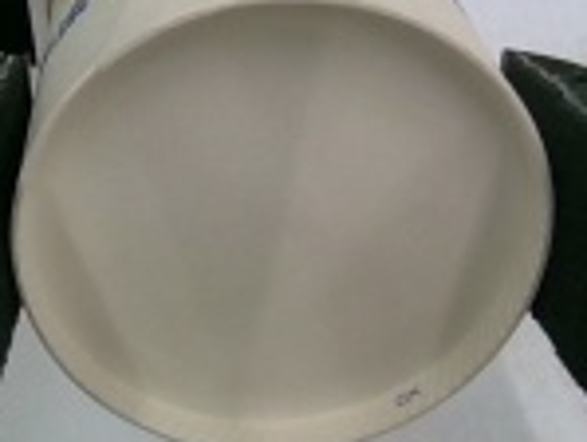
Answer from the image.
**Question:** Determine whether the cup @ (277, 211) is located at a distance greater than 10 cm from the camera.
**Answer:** No

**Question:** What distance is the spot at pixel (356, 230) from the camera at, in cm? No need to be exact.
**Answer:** Roughly 8 cm from the viewpoint.

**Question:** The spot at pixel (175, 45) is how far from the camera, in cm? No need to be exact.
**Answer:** Maybe 7 cm.

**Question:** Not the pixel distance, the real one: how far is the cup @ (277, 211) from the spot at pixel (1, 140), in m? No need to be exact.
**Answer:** Around 0.03 m.

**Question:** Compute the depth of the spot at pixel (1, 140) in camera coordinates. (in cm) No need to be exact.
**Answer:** Looks like 8 cm.

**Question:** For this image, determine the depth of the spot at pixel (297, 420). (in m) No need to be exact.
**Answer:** Around 0.09 m.

